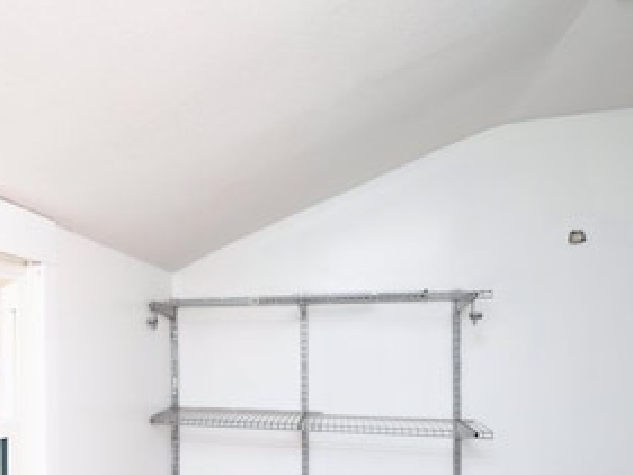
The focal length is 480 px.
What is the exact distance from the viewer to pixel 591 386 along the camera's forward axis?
223cm

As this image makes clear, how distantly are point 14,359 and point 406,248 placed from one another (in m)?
1.72

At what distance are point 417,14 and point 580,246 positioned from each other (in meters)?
1.52

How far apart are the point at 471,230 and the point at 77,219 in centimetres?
168

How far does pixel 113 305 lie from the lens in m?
1.71

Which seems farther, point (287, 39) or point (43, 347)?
point (43, 347)

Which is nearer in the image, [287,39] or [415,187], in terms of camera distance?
[287,39]

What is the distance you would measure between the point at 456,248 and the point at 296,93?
1314 mm

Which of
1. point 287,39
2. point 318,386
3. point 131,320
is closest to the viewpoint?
point 287,39

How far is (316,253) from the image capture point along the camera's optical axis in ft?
7.77

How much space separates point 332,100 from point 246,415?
1.47 metres

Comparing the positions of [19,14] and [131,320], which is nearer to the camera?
[19,14]

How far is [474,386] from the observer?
2233 mm

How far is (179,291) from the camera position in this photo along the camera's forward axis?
92.5 inches

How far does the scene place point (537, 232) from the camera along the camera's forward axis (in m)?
2.38

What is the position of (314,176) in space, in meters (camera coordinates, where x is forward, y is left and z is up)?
(2.03, 0.05, 0.21)

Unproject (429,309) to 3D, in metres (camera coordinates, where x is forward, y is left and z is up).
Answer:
(2.31, -0.45, -0.35)

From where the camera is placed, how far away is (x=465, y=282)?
233 centimetres

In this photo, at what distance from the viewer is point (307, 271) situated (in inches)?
92.5

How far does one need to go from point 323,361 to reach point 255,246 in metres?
0.64

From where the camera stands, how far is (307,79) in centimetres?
125

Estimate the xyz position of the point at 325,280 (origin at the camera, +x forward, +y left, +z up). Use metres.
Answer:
(2.34, -0.01, -0.22)

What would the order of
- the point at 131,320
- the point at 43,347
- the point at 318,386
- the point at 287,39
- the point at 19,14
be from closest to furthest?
the point at 19,14, the point at 287,39, the point at 43,347, the point at 131,320, the point at 318,386
